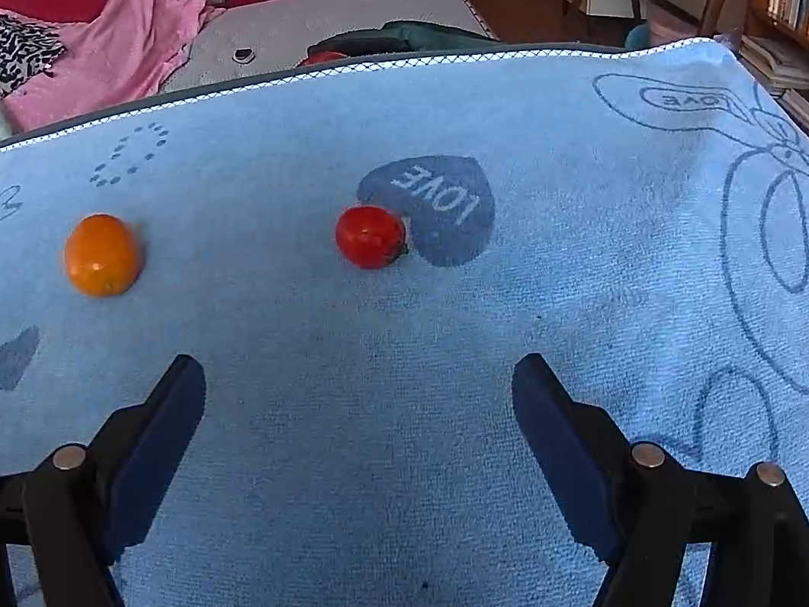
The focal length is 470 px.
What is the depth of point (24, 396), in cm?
16.2
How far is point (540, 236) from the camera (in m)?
0.185
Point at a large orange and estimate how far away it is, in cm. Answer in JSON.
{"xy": [103, 256], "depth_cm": 18.3}
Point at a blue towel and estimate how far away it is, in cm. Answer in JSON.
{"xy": [357, 552], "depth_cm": 11.5}
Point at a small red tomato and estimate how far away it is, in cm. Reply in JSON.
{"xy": [370, 236], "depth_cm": 17.8}
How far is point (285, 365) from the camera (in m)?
0.164
